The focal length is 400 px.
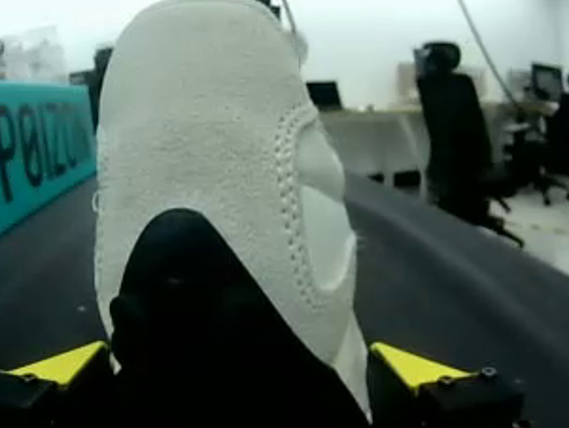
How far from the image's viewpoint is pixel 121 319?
0.076 meters

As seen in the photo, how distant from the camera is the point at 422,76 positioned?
1.843m

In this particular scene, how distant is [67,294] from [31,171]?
27.8cm

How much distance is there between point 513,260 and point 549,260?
82.06 inches

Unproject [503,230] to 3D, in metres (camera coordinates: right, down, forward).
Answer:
(1.276, 0.099, 2.071)

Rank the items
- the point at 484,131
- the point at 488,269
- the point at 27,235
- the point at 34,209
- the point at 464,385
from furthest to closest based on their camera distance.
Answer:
the point at 484,131
the point at 34,209
the point at 27,235
the point at 488,269
the point at 464,385

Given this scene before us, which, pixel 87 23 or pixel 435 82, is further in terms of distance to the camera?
pixel 87 23

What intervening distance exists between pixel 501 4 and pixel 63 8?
4.235m

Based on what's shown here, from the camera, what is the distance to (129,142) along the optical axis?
0.276ft

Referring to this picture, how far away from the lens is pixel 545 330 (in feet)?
0.471

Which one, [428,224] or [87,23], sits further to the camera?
[87,23]

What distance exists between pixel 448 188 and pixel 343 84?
5.383 ft

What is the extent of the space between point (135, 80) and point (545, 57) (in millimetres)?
4998

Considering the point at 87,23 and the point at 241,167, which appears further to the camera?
the point at 87,23

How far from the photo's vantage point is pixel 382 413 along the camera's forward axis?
3.55 inches

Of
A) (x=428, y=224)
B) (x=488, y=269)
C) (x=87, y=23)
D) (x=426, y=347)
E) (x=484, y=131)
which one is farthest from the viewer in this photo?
(x=87, y=23)

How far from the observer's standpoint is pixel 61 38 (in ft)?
8.637

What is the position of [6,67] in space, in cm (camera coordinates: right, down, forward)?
(-224.8, -120.6, 253.2)

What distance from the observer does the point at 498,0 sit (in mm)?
3345

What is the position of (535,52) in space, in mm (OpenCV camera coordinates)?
(2880, -1758, 3581)

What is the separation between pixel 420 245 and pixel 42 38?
10.852 feet

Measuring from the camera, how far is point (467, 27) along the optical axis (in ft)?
10.923

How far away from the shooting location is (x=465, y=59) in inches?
133.82
